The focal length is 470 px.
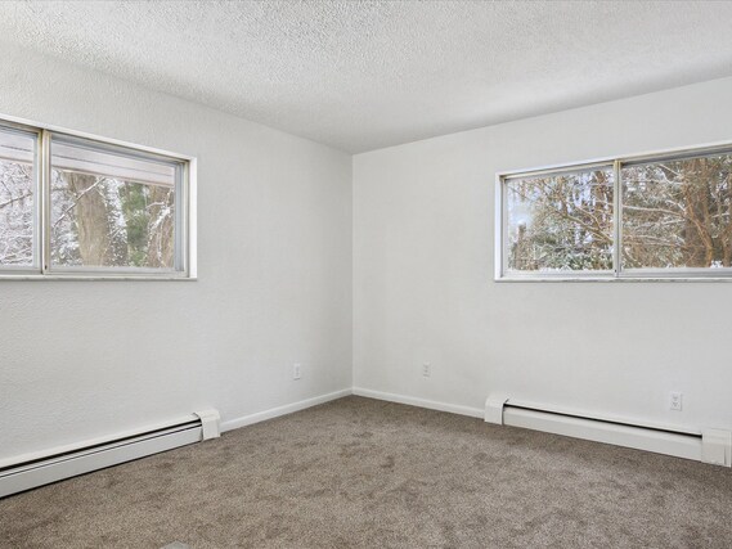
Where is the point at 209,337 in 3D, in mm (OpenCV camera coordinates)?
(-1133, 457, 3459)

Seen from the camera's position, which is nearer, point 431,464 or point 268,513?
point 268,513

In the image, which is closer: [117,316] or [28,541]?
[28,541]

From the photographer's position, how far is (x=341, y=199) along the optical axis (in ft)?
15.0

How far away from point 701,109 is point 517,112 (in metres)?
1.15

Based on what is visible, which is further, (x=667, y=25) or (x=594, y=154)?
(x=594, y=154)

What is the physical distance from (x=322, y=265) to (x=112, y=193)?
1.83 m

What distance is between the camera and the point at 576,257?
3.49 metres

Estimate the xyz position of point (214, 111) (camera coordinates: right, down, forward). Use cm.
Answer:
(-111, -120, 352)

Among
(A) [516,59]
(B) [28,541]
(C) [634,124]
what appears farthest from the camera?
(C) [634,124]

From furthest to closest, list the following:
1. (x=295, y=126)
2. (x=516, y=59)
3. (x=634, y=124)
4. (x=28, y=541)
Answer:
(x=295, y=126), (x=634, y=124), (x=516, y=59), (x=28, y=541)

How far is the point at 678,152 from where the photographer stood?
3013mm

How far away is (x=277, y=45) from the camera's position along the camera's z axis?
100 inches

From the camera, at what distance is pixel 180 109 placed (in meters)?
3.31

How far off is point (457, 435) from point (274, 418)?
1.46 metres

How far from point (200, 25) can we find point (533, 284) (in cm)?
276

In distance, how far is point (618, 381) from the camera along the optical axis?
3193 millimetres

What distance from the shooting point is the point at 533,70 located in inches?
109

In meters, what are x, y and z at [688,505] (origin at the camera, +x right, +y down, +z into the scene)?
(1.59, 1.14, 2.27)

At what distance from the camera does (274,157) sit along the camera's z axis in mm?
3949

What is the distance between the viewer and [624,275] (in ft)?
10.6

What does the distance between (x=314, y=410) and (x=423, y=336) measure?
1.14 m

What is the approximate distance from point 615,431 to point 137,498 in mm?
2897
